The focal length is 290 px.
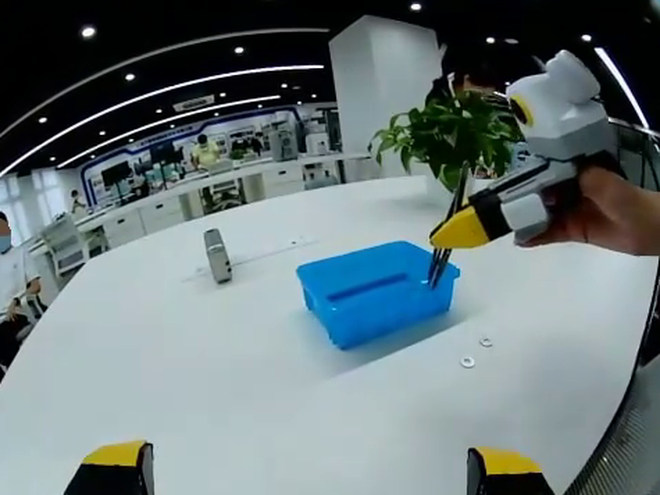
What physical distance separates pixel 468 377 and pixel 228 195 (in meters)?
4.786

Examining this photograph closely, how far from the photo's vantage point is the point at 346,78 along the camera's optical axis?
10.322ft

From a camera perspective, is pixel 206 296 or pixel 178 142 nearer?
pixel 206 296

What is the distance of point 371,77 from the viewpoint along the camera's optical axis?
278.4 cm

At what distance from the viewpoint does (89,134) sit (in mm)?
3756

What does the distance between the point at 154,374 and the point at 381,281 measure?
0.323m

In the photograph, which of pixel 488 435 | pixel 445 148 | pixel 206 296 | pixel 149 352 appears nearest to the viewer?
pixel 488 435

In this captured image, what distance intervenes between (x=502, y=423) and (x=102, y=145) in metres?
6.234

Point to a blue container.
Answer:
(380, 294)

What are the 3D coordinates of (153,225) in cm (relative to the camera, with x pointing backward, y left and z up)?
(-221.0, 150.5, 25.1)

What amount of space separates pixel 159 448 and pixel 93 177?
609.7cm

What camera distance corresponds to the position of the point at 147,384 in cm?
25.6

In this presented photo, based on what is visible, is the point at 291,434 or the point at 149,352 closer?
the point at 291,434

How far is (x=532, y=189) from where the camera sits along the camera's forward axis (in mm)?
163

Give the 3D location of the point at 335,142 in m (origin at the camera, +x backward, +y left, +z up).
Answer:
(-3.852, -0.088, 1.449)

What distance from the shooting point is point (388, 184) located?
115.0 cm

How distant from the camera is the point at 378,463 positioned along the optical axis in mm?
166

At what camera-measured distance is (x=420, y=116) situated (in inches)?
27.55
